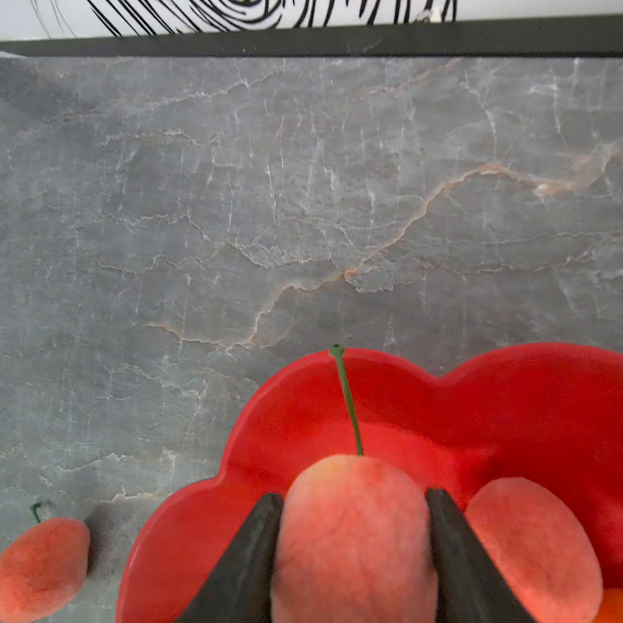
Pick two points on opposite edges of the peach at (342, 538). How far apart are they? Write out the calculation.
True size ≈ 3.4 cm
Endpoints: (278, 538), (429, 538)
Size in the image = 429 − 278 = 151 px
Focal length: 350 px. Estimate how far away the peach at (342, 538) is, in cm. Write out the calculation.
Depth = focal length × true size ÷ size in the image = 350 × 3.4 ÷ 151 = 7.9 cm
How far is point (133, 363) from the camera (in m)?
0.221
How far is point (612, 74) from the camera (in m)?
0.155
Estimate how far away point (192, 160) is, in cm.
23.2
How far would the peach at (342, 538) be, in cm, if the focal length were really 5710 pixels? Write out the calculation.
Depth = focal length × true size ÷ size in the image = 5710 × 3.4 ÷ 151 = 128.6 cm
